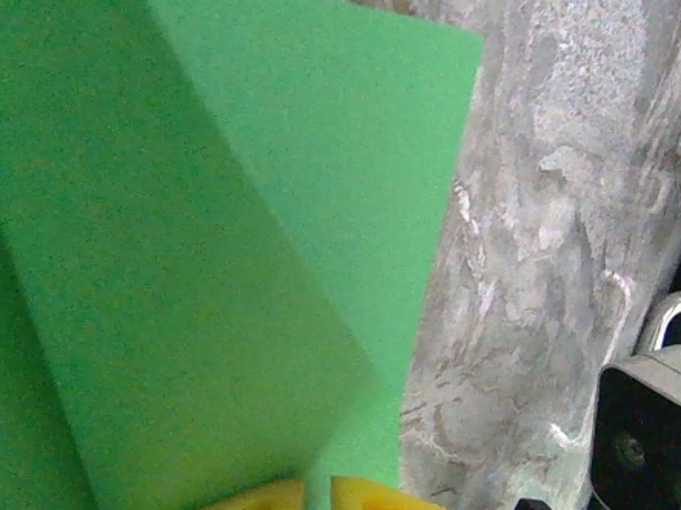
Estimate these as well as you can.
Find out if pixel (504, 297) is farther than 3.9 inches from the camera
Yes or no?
Yes.

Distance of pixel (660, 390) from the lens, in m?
About 0.134 meters.

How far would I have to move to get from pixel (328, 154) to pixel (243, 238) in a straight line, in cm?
About 1.7 centimeters.

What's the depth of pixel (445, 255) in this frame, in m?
About 0.118 meters.

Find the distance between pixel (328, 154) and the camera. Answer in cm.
About 7.8 centimeters.

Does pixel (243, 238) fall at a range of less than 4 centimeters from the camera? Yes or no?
No.

